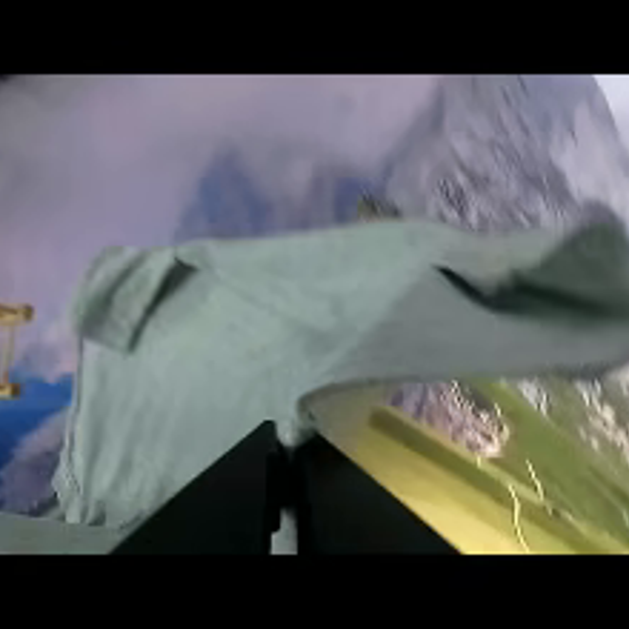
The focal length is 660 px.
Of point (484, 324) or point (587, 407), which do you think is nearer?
point (484, 324)

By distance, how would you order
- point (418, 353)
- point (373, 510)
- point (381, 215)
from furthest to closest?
point (381, 215) → point (418, 353) → point (373, 510)

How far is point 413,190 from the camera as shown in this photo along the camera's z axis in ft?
1.881

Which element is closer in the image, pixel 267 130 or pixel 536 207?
pixel 536 207

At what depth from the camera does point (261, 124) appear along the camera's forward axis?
710 mm

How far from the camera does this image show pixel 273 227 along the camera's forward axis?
2.147ft

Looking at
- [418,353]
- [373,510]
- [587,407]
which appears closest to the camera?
[373,510]

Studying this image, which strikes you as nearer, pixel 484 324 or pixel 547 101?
pixel 484 324

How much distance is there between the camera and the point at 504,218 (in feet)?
1.701

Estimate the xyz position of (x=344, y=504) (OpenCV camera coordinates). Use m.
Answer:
(0.006, 0.040, 0.137)

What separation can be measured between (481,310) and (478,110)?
0.411m

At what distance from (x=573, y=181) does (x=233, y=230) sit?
32.9cm

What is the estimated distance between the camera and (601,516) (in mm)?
407

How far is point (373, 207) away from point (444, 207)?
68 millimetres

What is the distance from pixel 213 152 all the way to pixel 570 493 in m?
0.516

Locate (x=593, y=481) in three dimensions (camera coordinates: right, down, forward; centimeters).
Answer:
(17.1, 10.3, 41.1)

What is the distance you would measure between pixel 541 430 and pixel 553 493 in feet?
0.129

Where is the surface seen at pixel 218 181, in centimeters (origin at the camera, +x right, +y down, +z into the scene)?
(-10.5, -14.5, 72.0)

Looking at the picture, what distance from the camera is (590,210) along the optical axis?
485 millimetres

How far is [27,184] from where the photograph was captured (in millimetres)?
805

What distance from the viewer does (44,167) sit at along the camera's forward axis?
812 mm

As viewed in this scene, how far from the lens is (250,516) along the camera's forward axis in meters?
0.131

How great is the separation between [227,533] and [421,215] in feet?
1.528
